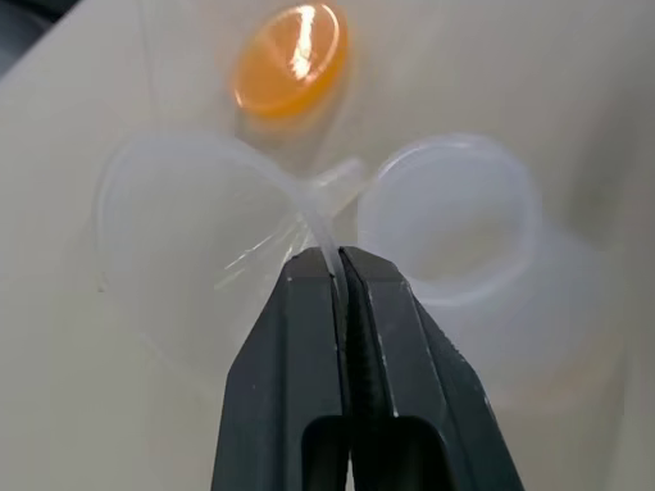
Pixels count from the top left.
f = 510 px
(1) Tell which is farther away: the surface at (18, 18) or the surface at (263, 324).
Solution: the surface at (18, 18)
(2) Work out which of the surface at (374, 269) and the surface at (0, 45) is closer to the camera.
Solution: the surface at (374, 269)
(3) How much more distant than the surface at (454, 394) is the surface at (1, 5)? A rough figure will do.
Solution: 78 centimetres
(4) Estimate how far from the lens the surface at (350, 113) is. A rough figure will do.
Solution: 34 centimetres
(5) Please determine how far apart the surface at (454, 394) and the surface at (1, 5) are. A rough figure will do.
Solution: 108 centimetres
